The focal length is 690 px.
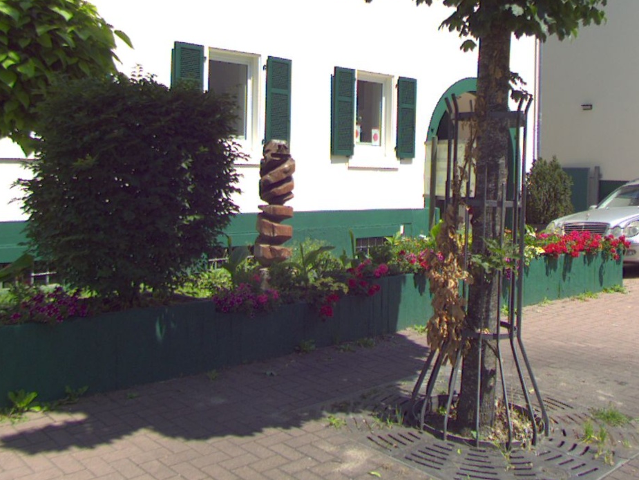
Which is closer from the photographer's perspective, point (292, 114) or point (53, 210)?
point (53, 210)

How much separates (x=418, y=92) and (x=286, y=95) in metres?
3.52

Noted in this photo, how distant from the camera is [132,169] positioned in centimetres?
404

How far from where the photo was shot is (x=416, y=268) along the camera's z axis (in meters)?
6.09

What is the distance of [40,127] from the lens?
155 inches

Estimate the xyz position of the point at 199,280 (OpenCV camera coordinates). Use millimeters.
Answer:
(-1478, 475, 8420)

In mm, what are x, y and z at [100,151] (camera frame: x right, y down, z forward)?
(-1256, -490, 3841)

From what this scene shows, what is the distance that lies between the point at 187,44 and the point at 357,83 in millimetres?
3672

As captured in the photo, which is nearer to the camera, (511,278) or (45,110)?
(45,110)

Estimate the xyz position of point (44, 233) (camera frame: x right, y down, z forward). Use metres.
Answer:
(-1.56, -0.03, 3.82)

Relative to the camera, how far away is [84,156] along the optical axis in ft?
11.9

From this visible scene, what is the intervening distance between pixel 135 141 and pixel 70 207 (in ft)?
1.71

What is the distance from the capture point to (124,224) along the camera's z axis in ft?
13.2

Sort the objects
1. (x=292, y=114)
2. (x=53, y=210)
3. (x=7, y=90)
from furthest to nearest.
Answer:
1. (x=292, y=114)
2. (x=7, y=90)
3. (x=53, y=210)

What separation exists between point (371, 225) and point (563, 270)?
17.7 ft

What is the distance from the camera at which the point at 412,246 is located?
6411 millimetres

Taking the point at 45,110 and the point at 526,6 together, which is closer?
the point at 526,6

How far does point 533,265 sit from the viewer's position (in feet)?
24.1

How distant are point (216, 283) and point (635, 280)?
5420 mm

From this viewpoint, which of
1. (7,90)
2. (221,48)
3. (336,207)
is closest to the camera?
(7,90)

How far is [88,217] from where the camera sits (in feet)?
12.5

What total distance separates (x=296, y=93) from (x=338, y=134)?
1114 mm

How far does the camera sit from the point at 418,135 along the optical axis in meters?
13.7
